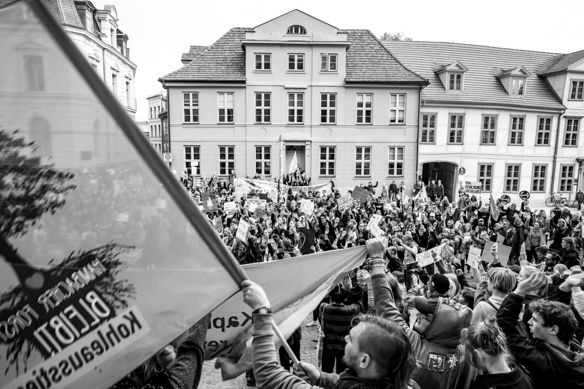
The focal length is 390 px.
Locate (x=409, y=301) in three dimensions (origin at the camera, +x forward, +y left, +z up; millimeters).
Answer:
(3758, -1128, -1026)

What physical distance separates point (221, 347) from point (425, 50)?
118 ft

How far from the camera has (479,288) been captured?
5.32 metres

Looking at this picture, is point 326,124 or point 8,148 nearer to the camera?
point 8,148

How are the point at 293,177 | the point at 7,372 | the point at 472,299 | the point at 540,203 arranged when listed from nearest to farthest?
the point at 7,372
the point at 472,299
the point at 293,177
the point at 540,203

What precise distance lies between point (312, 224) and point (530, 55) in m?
33.2

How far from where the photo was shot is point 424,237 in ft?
41.3

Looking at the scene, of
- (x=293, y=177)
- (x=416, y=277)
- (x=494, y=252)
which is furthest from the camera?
(x=293, y=177)

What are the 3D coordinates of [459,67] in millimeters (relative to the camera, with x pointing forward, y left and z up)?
(30797, -13173, 9950)

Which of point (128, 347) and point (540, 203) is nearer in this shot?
point (128, 347)

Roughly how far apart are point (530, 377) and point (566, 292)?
2430 mm

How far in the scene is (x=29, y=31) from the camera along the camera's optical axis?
1.86 meters

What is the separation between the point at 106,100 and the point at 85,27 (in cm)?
3242

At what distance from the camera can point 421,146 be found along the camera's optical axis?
30062 millimetres

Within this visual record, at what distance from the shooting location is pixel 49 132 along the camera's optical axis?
1.92m

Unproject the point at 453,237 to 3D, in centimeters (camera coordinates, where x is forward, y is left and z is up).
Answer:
(1148, -471, -127)

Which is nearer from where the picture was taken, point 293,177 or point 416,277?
point 416,277

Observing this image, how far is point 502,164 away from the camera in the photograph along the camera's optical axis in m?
31.3

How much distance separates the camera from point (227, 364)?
310 centimetres

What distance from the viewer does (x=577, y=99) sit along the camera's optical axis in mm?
31672

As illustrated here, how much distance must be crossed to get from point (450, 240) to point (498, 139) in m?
24.4

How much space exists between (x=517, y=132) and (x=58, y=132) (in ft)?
116

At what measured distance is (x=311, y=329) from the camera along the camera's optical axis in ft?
27.6
